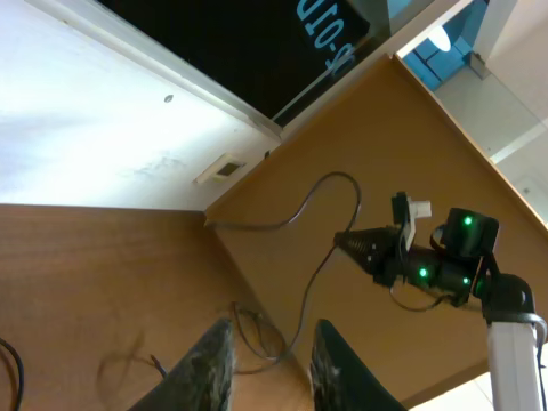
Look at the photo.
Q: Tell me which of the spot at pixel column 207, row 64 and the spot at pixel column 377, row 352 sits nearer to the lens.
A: the spot at pixel column 207, row 64
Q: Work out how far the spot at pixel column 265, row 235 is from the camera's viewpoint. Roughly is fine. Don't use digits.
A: one hundred twenty-two centimetres
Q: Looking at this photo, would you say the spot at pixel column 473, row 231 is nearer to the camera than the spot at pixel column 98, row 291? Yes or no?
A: yes
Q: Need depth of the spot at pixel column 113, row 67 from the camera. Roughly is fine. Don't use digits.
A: fifty-five centimetres
